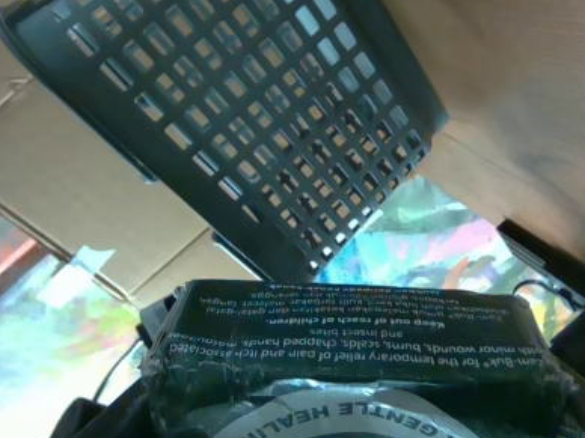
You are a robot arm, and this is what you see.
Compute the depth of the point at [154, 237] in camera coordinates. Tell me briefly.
80.8cm, roughly.
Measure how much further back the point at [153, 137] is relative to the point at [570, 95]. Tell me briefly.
Something like 13.0cm.
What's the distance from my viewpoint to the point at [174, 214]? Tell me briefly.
Close to 79.8cm.
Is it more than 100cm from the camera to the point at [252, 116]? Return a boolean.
false
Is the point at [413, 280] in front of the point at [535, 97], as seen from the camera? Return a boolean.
false
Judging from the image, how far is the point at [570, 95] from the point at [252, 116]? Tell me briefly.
Around 27.2cm.
